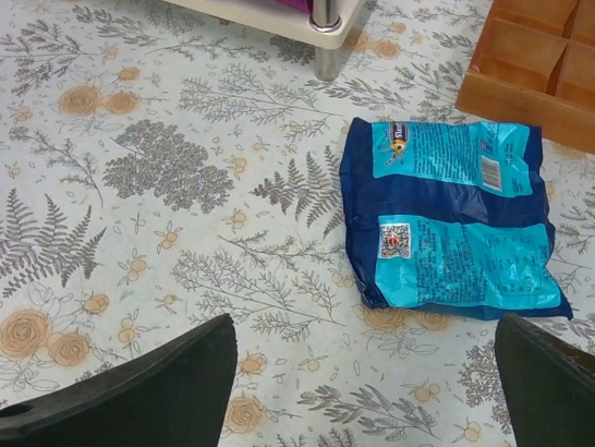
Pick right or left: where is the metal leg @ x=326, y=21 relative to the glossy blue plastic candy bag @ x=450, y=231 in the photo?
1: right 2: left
2

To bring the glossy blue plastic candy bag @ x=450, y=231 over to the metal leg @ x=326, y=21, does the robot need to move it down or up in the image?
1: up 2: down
1

